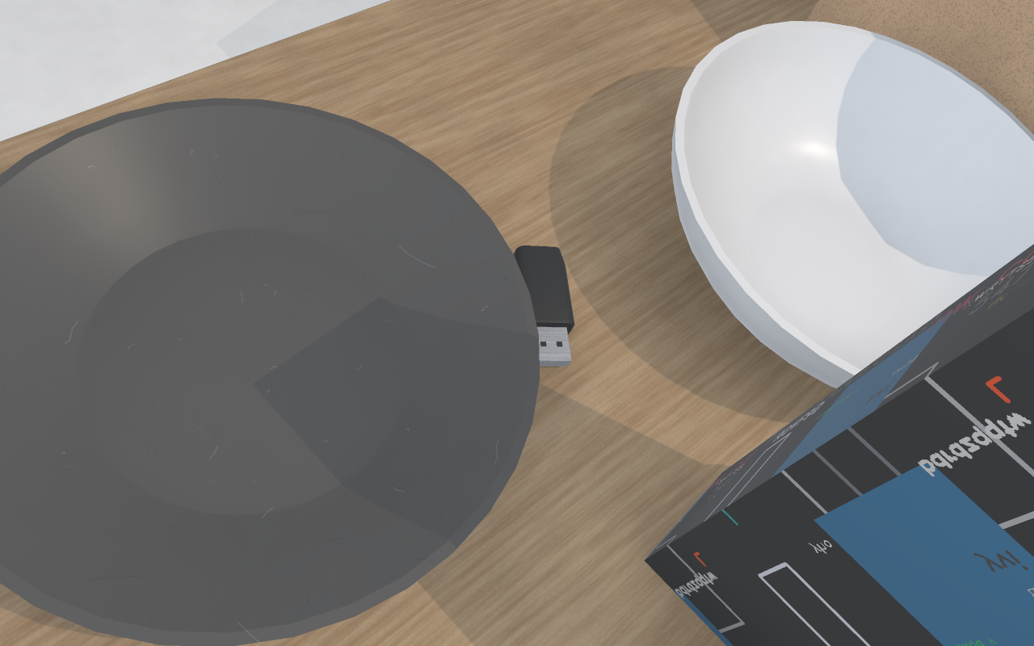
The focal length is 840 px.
How much distance lies between the bowl at (844, 188) and pixel (212, 309), point to point? (Unit: centimetres)

24.2 cm

How much distance lies between the plate at (247, 371) and the plug at (548, 301), point to point? (Unit: centimetres)

9.4 cm

How much distance lies between pixel (796, 405) and pixel (249, 159), point to point? (Unit: centimetres)

19.6 cm

How much distance lies between pixel (690, 220) and pixel (97, 424), point to point? (Unit: centimetres)

17.8 cm

How much distance lies between pixel (65, 548) and pixel (282, 230), point to point? (Unit: centimetres)

11.1 cm

